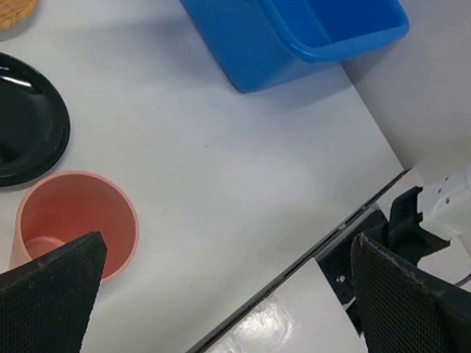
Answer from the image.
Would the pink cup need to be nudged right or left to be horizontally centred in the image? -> right
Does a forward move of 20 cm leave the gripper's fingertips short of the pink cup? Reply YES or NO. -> NO
